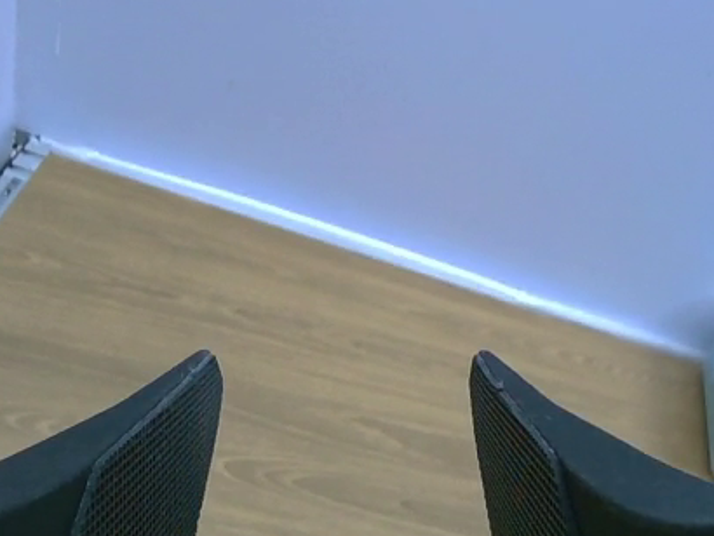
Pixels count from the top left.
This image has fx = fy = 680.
Input: Between the spot at pixel column 119, row 13 and the spot at pixel column 232, row 211, which is further from where the shot was taken?
Output: the spot at pixel column 232, row 211
Input: How much farther into the scene does the spot at pixel column 138, row 105 lie than the spot at pixel column 685, row 481? Give it in centimeters.
Output: 65.1 cm
Input: Depth check: which is nearer the camera, the spot at pixel column 232, row 126 or the spot at pixel column 284, row 415?
Output: the spot at pixel column 284, row 415
Input: how far away is the spot at pixel column 330, row 496 from the camera in this shot
Give it in centimeters.
Output: 55.3 cm
